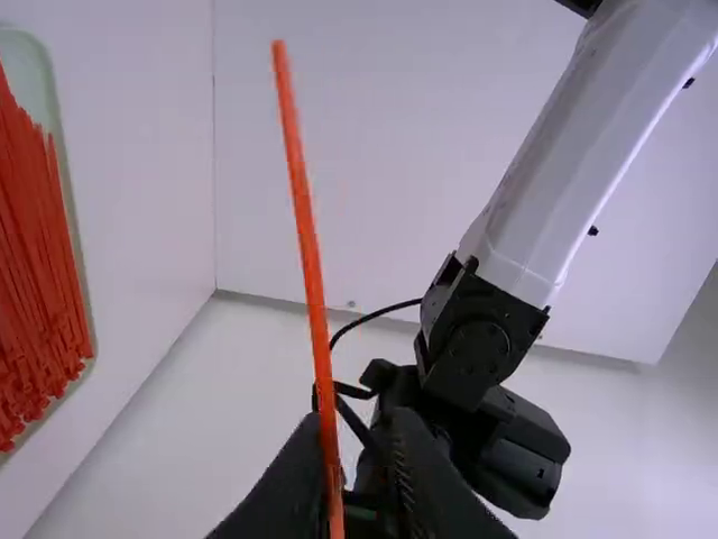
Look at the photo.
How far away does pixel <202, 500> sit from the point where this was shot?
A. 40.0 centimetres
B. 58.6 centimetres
B.
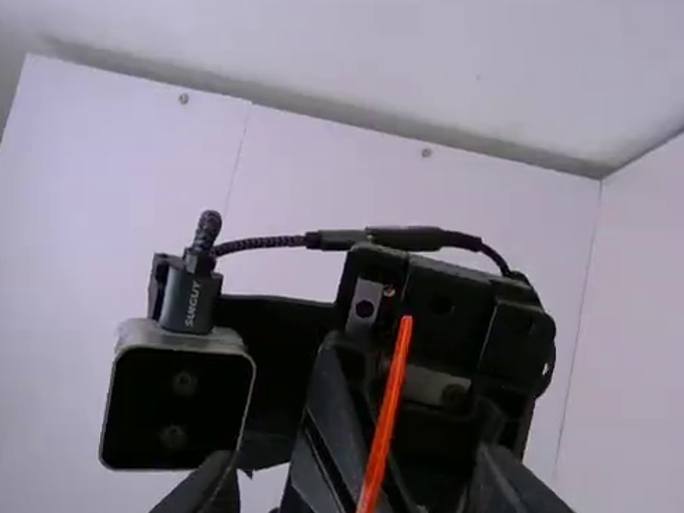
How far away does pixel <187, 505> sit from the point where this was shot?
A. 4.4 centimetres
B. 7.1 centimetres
B.
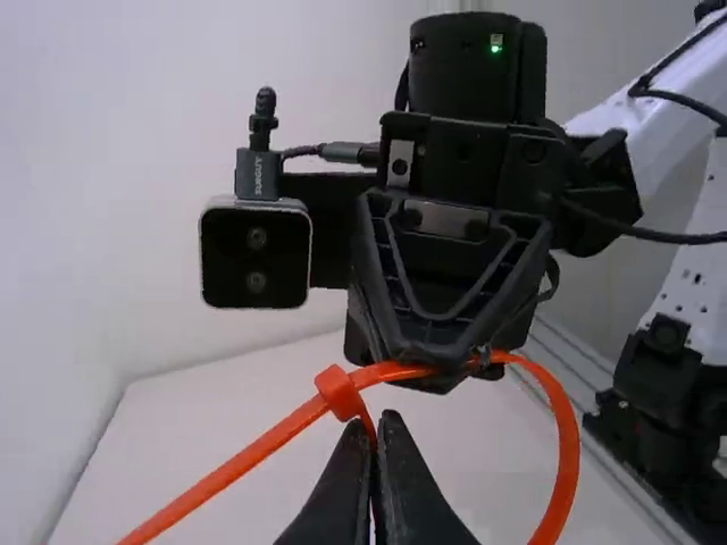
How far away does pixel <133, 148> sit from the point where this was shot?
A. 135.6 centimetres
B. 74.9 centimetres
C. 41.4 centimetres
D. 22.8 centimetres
B.
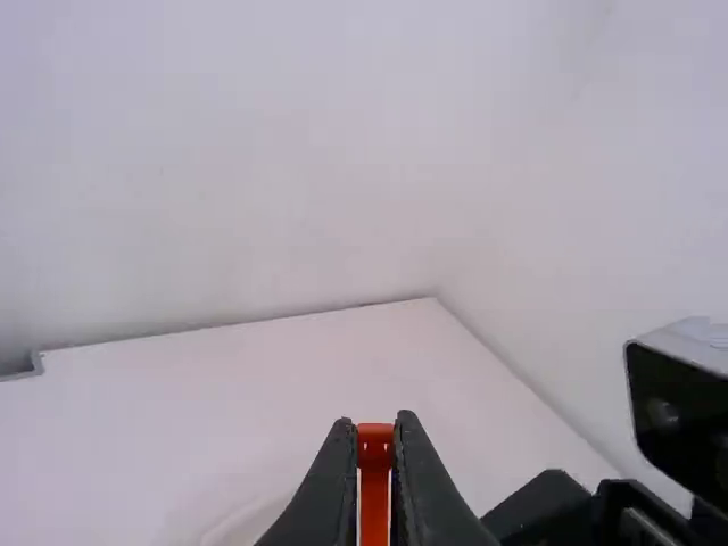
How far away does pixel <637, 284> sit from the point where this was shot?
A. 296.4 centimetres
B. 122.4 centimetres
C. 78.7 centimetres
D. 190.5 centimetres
C.
